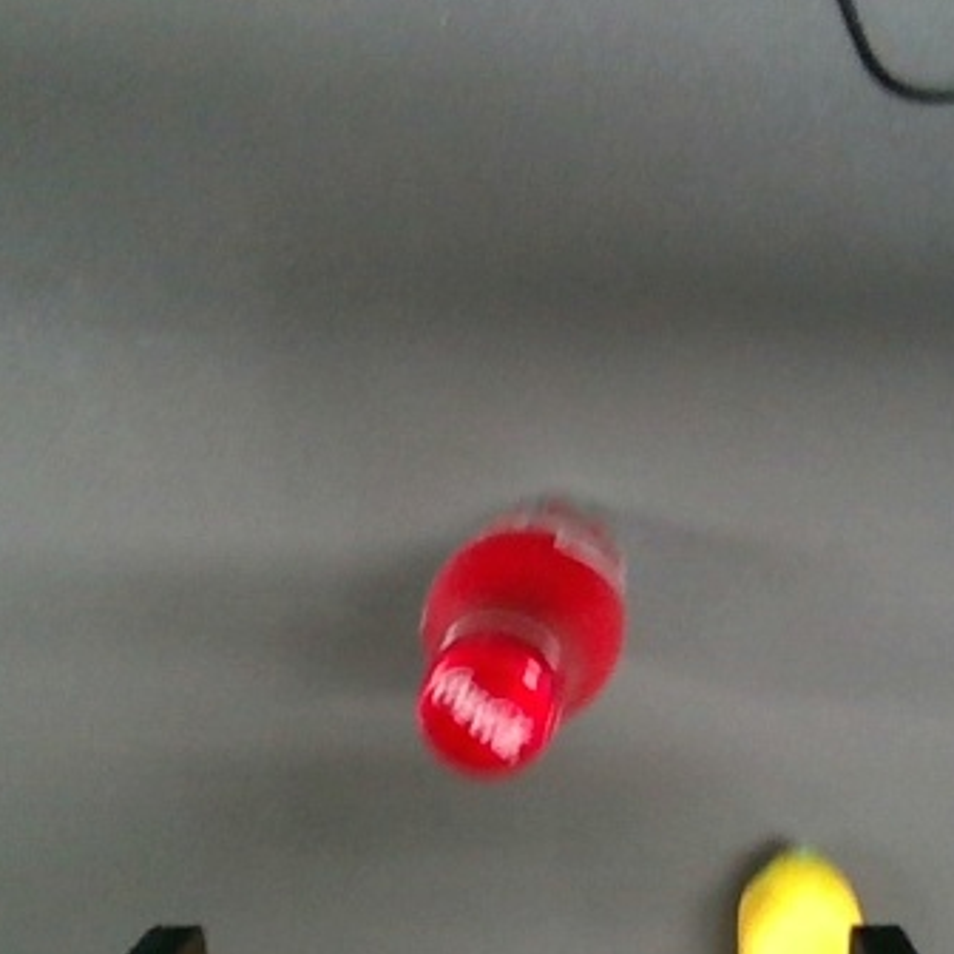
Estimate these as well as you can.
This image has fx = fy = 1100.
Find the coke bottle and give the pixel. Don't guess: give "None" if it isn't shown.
521,637
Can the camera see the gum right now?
No
